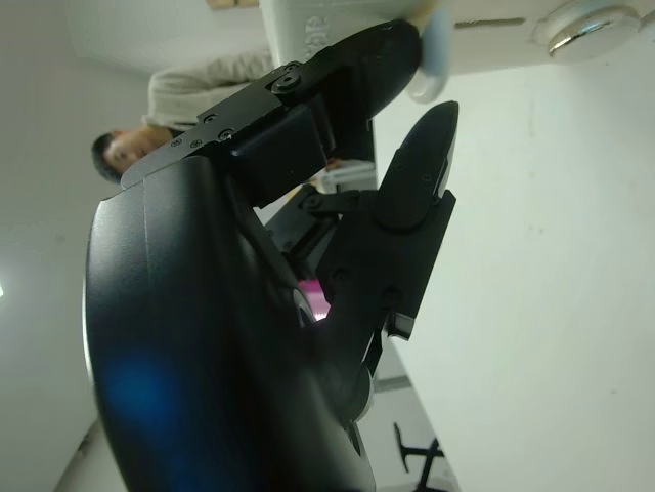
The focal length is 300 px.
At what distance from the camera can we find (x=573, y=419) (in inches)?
8.67

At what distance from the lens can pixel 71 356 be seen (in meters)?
2.504

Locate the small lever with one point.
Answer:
[430,62]

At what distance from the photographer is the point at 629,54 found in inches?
5.13

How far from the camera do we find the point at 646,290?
0.481 feet

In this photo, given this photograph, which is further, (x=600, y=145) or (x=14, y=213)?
(x=14, y=213)

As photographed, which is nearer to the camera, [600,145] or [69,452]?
[600,145]

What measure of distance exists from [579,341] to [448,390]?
1.118 feet

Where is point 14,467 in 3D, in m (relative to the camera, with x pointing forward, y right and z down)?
(2.120, -2.272, 1.712)

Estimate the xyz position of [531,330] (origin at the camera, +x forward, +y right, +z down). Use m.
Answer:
(0.249, 0.175, 0.076)

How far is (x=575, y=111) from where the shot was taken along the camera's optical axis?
0.541ft

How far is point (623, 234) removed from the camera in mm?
153

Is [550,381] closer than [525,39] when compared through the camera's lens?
No

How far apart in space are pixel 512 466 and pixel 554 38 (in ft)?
1.365

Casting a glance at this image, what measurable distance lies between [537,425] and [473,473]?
27.5 centimetres

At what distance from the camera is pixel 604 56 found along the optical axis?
142mm

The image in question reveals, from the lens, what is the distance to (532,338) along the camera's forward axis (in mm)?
250

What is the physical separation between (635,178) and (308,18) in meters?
0.165
